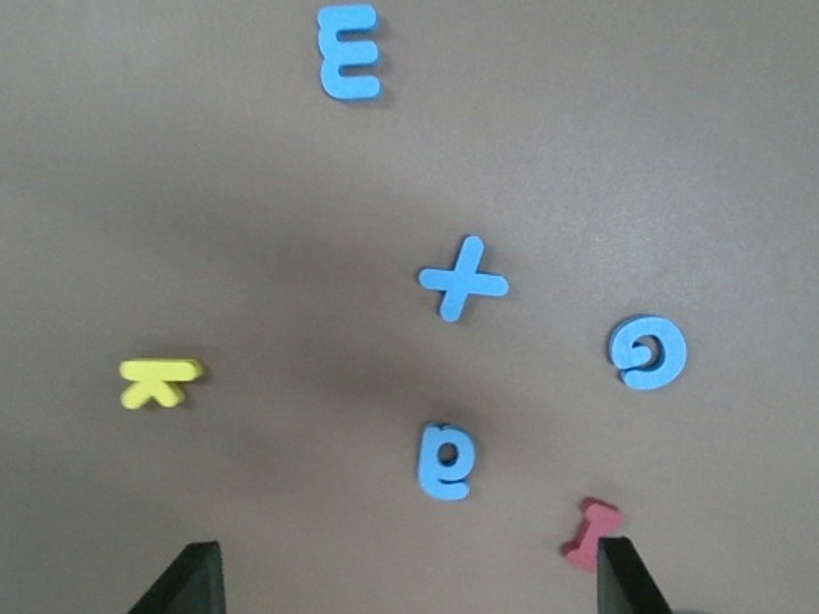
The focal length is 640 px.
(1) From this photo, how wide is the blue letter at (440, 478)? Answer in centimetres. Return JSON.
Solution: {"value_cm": 2.5}
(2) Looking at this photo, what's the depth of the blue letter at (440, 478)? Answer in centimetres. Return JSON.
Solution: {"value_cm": 28.6}
